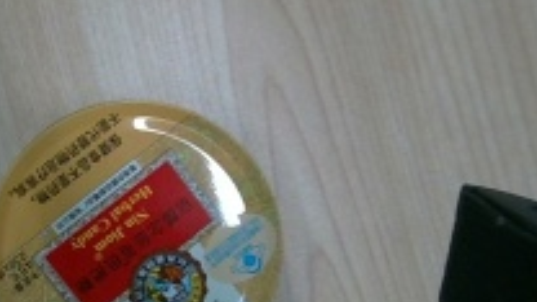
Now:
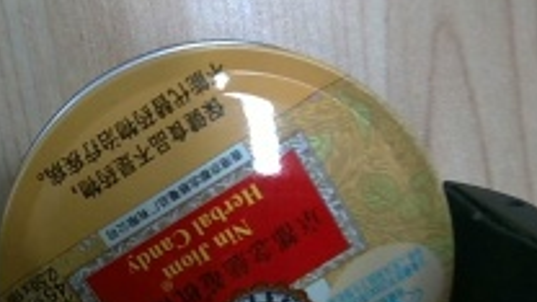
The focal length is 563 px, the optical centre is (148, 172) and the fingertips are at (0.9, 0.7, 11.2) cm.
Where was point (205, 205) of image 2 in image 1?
[117, 201]
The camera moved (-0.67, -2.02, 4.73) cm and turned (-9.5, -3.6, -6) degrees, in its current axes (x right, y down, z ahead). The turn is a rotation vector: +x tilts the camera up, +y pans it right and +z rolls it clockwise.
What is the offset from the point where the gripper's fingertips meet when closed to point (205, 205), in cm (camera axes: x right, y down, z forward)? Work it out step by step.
Same point in image 1: (117, 201)
Lens distortion: small
Without the rotation = (117, 201) rotated by (9.5, 3.6, 6) degrees = (154, 106)
Disparity in y = 106 - 205 = -99 px
Pixels from centre = 106 - 172 = -66 px
Depth = (focal length · move down - pixels from centre · move ahead) / disparity = (563 · (-2.02) - (-66) · 4.73) / (-99) = (-1137.26 - (-312.18)) / (-99) = -825.08 / (-99) = 8.3 cm
Right of the camera = (x - centre x) · depth / focal length = (205 - 148) · 8.3 / 563 = 0.8 cm
Down from the camera = (y - centre y) · depth / focal length = (205 - 172) · 8.3 / 563 = 0.5 cm
Offset = (right, down, depth) - fingertips = (0.8, 0.5, 8.3) - (0.9, 0.7, 11.2) = (-0.1, -0.2, -2.9) cm
Would the fingertips close on that exact spot? maybe
